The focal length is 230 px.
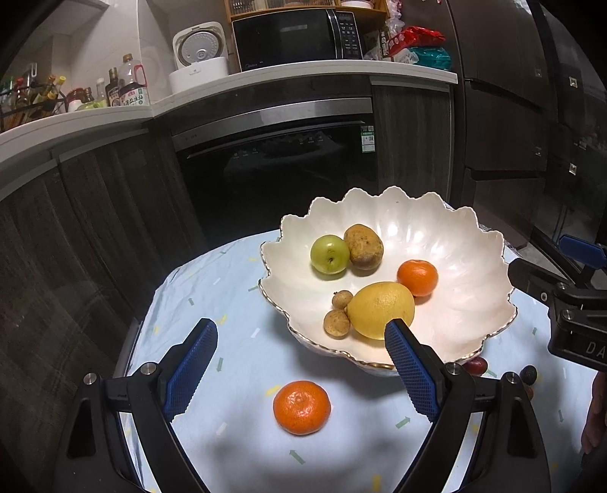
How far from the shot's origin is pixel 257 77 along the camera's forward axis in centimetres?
45.6

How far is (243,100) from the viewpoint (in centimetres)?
51.0

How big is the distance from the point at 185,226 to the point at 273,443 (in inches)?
26.69

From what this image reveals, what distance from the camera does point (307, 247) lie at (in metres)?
0.306

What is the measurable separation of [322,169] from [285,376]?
0.604 metres

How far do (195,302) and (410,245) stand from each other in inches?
12.43

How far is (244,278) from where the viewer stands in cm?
32.0

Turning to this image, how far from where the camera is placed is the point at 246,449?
141mm

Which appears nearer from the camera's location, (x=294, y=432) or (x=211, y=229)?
(x=294, y=432)

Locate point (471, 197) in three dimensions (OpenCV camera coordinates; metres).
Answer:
(0.624, -0.218, 0.663)

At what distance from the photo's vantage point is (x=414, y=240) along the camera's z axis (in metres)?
0.315

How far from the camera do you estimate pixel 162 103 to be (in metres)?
0.442

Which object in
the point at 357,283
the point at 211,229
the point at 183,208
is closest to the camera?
the point at 357,283

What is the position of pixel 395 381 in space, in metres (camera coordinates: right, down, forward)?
(0.085, 0.112, 0.176)

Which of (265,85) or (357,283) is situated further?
(265,85)

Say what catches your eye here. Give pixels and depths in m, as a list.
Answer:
- green apple [329,253]: 0.269 m
- brown mango [363,247]: 0.277 m
- pale blue cloth [235,303]: 0.284 m
- yellow lemon [380,309]: 0.182 m
- tangerine [417,278]: 0.219 m
- white scalloped bowl [466,266]: 0.243 m

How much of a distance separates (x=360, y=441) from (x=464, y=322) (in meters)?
0.155

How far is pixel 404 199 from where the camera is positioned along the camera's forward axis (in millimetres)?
326
